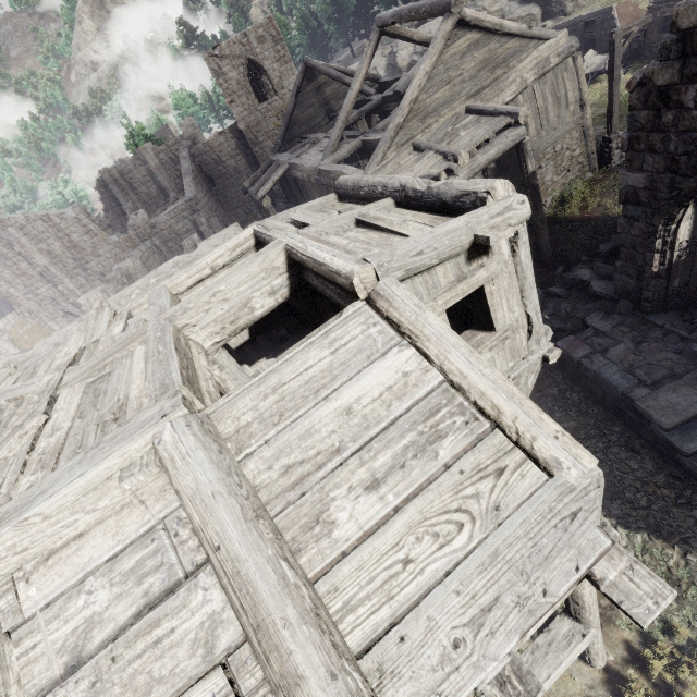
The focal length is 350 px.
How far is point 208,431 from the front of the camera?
10.4 feet

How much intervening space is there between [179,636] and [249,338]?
871 centimetres

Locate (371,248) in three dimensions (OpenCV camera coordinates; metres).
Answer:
(0.31, -1.30, 4.56)

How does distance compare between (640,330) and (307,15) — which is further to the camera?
(307,15)

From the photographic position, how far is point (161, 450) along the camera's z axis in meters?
3.00

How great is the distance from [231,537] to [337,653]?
1.06 m

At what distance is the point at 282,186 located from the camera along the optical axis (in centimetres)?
2383

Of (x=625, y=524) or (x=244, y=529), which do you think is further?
(x=625, y=524)

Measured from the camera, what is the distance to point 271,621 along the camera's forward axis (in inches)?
92.7

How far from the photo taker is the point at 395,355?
135 inches

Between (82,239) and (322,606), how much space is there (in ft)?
117

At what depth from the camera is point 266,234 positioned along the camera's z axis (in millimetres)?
6484

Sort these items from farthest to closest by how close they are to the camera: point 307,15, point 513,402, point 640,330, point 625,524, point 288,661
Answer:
point 307,15, point 640,330, point 625,524, point 513,402, point 288,661

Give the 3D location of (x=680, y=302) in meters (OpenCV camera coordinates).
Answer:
(8.85, -1.23, 9.30)

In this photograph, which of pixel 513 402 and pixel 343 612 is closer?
pixel 343 612

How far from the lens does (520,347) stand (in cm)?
579

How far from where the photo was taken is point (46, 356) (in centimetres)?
632

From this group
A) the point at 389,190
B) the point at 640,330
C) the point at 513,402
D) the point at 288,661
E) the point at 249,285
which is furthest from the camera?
the point at 640,330

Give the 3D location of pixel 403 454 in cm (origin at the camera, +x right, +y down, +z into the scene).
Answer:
(48, 92, 303)

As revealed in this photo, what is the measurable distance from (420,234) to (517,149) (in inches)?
389

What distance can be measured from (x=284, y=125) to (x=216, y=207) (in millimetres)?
12111

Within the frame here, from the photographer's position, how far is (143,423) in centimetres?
330

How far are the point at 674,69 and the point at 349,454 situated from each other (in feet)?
29.9
